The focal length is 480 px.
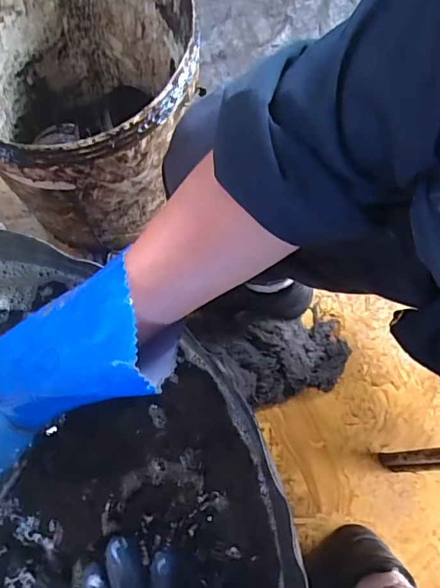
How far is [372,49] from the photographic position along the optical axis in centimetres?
24.1

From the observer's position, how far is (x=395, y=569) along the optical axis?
1.958 ft

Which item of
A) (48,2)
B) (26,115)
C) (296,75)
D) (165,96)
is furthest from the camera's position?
(26,115)

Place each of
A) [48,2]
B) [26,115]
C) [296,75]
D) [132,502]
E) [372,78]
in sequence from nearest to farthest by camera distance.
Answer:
[372,78]
[296,75]
[132,502]
[48,2]
[26,115]

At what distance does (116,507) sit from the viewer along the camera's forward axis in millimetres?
409

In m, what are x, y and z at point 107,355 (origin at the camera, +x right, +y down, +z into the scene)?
(-0.064, 0.035, 0.268)

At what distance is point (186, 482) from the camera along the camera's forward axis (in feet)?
1.385

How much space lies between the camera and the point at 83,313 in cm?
29.1

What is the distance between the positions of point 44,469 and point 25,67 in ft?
1.906

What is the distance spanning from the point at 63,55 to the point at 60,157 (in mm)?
316

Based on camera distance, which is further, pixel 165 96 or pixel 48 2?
pixel 48 2

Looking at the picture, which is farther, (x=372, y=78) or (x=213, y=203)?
(x=213, y=203)

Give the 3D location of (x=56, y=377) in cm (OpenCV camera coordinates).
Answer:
(-9.8, 5.0, 27.9)

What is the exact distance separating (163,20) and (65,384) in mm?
544

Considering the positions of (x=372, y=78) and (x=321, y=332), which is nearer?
(x=372, y=78)

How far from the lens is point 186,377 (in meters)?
0.443

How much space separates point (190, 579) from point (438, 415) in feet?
1.685

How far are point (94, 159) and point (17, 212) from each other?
34.3 cm

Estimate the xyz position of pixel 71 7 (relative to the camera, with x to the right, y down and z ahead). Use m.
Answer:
(-0.205, -0.394, 0.654)

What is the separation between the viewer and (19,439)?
1.024ft

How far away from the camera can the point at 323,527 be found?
0.695m

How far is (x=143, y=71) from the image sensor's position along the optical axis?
733 millimetres

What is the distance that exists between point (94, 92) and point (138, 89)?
0.093 m
